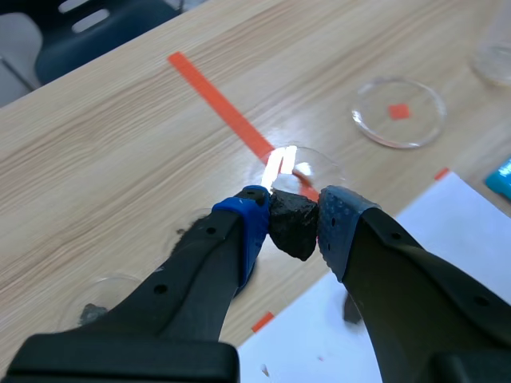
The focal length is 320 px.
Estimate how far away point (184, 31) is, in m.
0.42
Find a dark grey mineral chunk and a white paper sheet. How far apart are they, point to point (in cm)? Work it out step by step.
Dark grey mineral chunk: pixel (293, 213), depth ≈ 13.7 cm
White paper sheet: pixel (307, 345), depth ≈ 24.2 cm
Gap in the image plane ≈ 11.0 cm
Depth gap = 24.2 − 13.7 = 10.5 cm
Distance = √(gap in the image plane² + depth gap²) = √(11.0² + 10.5²) = 15.2 cm
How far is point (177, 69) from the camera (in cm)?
38.5
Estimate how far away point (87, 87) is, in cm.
38.0
